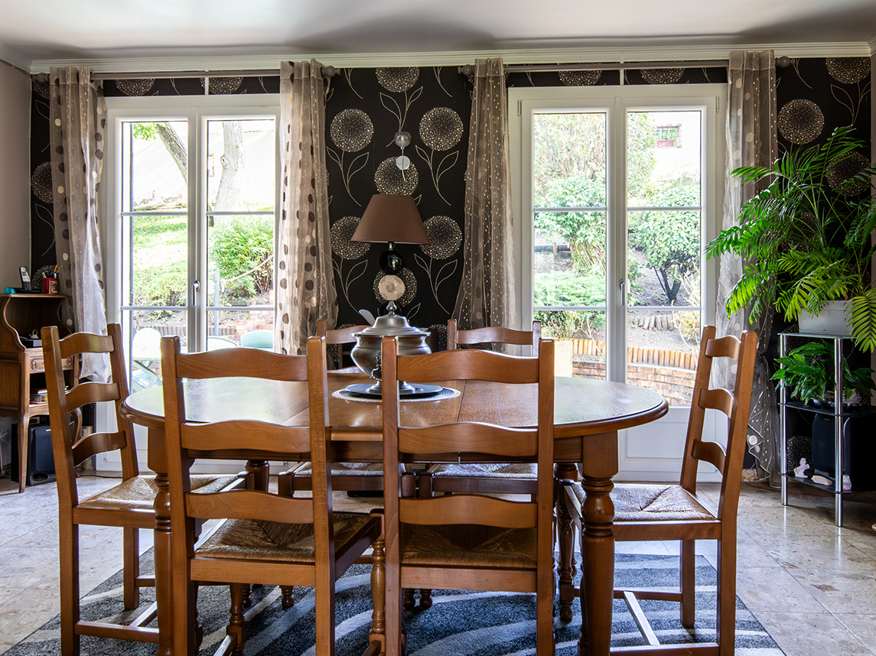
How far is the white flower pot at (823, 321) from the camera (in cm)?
371.1
